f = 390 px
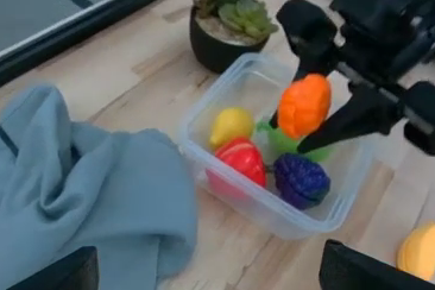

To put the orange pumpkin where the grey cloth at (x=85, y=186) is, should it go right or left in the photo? left
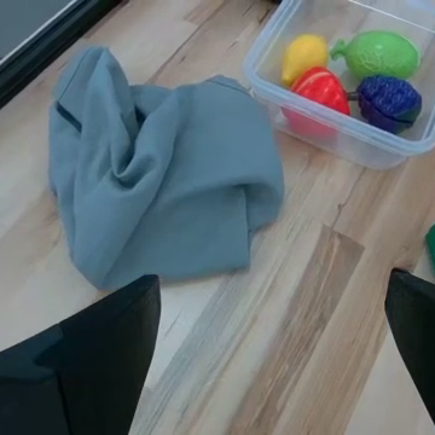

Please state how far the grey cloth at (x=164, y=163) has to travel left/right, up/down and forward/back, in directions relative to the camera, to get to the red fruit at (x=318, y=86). 0.122 m to the right, 0.075 m up, 0.053 m forward
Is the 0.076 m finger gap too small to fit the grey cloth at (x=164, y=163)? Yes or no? yes
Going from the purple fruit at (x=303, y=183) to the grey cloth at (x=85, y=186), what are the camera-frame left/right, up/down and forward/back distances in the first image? 0.192 m to the left, 0.004 m down, 0.075 m back
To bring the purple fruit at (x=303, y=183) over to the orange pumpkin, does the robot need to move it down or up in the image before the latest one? up
